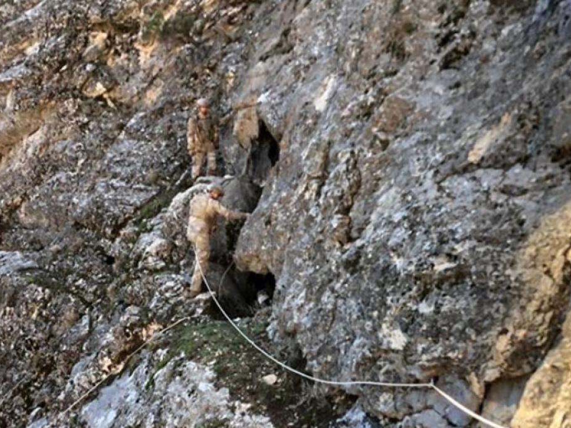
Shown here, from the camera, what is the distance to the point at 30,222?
13.5 m

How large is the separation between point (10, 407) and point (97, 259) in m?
2.89

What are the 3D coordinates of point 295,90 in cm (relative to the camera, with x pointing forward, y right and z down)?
(974, 16, -194)

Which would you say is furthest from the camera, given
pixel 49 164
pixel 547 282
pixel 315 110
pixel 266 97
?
pixel 49 164

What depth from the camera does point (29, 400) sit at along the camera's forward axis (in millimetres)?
10067

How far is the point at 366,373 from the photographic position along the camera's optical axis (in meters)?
5.68

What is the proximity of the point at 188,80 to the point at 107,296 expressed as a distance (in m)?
5.35

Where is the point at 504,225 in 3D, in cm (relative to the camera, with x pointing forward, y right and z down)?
(486, 174, 9)

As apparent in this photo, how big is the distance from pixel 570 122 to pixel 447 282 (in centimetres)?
161

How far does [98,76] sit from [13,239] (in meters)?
4.35

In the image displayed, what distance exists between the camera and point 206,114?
1208cm

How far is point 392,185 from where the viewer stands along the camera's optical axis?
20.7ft

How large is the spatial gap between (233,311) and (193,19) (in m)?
7.81

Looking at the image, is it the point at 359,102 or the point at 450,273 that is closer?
the point at 450,273

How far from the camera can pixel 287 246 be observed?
7919 millimetres

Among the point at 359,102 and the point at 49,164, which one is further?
the point at 49,164

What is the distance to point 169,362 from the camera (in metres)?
7.91

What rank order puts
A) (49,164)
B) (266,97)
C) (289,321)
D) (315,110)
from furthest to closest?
(49,164)
(266,97)
(315,110)
(289,321)

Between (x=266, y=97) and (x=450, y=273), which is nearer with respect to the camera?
(x=450, y=273)

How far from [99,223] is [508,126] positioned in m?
8.98

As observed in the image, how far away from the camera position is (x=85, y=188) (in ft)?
43.4

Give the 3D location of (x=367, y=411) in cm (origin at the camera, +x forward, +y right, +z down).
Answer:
(566, 75, 181)

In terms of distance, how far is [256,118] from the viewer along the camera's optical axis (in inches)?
433
